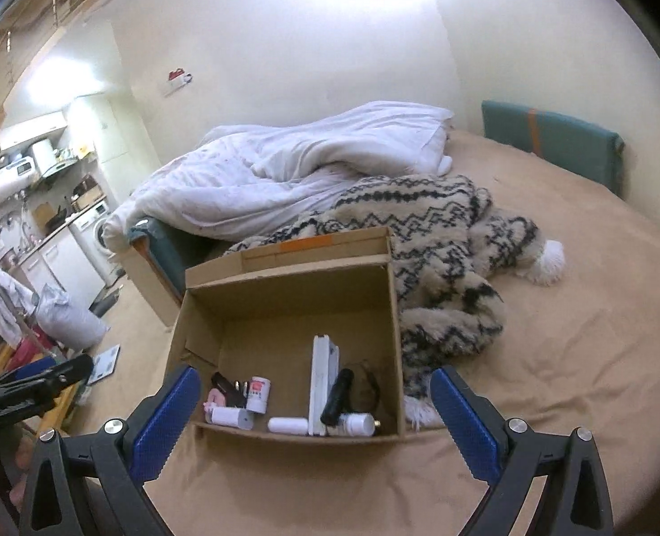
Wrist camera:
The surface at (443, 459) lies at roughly 0.225 metres from the camera.
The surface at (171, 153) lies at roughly 1.564 metres from the camera.
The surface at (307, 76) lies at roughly 1.433 metres from the camera.
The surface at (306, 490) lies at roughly 0.231 metres from the camera.
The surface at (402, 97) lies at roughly 1.513 metres from the camera.
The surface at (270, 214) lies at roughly 0.688 metres from the camera.
